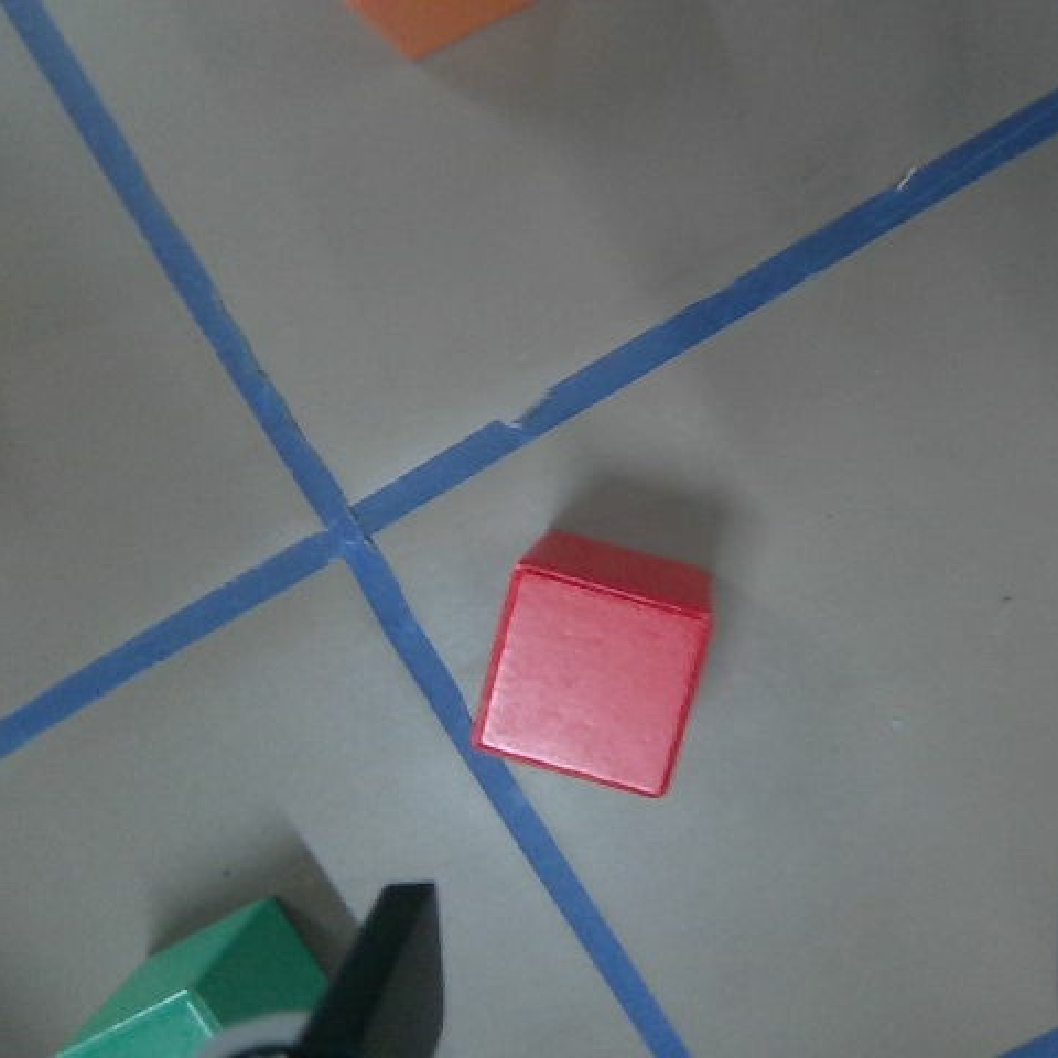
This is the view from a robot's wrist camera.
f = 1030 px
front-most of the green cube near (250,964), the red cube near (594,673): the red cube
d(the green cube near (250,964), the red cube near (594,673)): 137mm
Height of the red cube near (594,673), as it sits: 48mm
